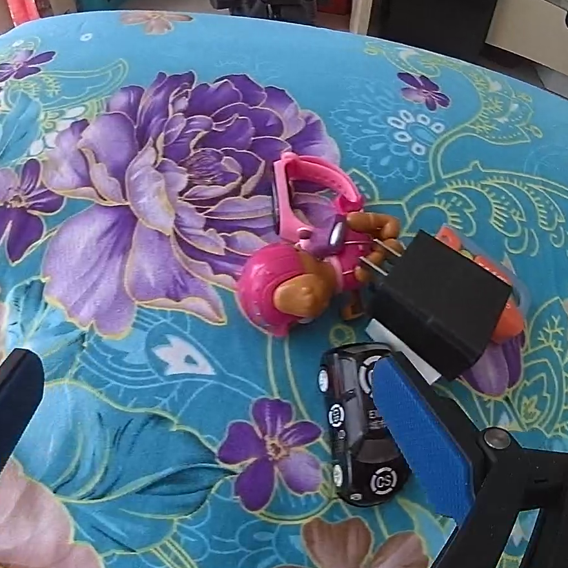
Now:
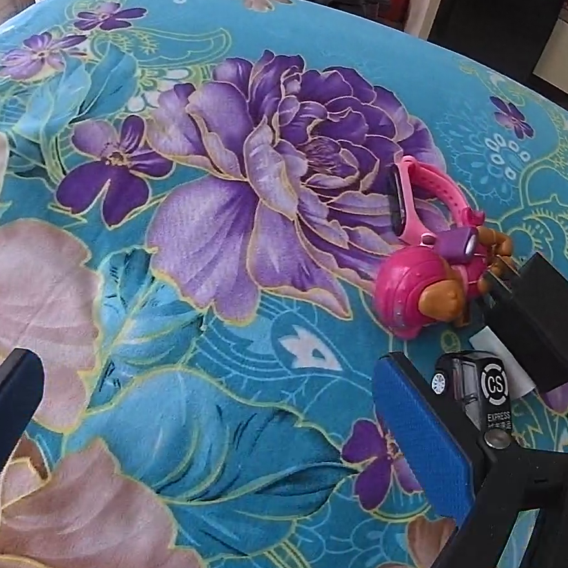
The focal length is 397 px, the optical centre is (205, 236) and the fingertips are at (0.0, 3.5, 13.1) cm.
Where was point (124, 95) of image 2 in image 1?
[28, 140]
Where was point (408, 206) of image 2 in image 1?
[282, 203]
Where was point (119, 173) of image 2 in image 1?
[19, 214]
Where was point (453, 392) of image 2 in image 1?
[335, 389]
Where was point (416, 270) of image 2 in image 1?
[267, 269]
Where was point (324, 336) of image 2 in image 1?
[196, 342]
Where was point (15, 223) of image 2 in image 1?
out of view
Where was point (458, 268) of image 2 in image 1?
[330, 260]
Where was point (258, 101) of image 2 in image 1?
[146, 124]
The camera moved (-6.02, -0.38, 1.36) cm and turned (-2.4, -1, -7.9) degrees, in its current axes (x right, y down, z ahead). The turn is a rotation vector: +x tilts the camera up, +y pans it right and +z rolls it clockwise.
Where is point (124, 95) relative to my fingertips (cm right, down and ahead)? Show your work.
Match in image 1: (28, 140)
Lens distortion: too large to triangulate
Estimated depth: about 25.3 cm
Right of the camera: about -5.4 cm
Down from the camera: about -9.6 cm
From the fingertips = (right, down, depth) - fingertips = (-5.4, -9.6, 25.3) - (0.0, 3.5, 13.1) = (-5.4, -13.1, 12.2) cm
Between the fingers? no
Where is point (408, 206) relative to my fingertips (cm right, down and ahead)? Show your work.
Match in image 1: (282, 203)
Lens distortion: too large to triangulate
Estimated depth: about 18.8 cm
Right of the camera: about 10.6 cm
Down from the camera: about -1.6 cm
From the fingertips = (right, down, depth) - fingertips = (10.6, -1.6, 18.8) - (0.0, 3.5, 13.1) = (10.6, -5.1, 5.7) cm
Between the fingers? no
